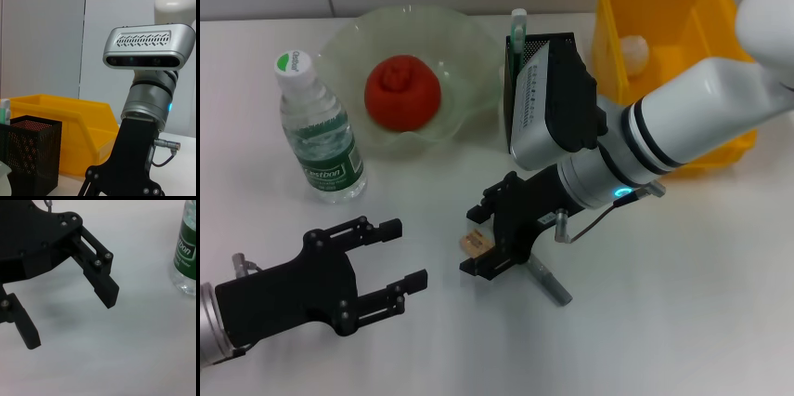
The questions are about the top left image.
Compare the depth of the pen holder located at <29, 150> and the point at <192, 187>; which is closer to the camera? -> The pen holder located at <29, 150>.
Which of the two, the trash can located at <78, 126> or the point at <29, 69>, is further from the camera? -> The point at <29, 69>.
Need the camera-distance difference: the point at <105, 113> minus the point at <124, 139>. No need to be exact. -> 11 inches.
Taking 20 inches as the threshold, is the point at <148, 14> beyond it from the camera? -> Yes.
How far off is the point at <150, 100> from whoever took this picture? No need to be exact. -> 11 inches.
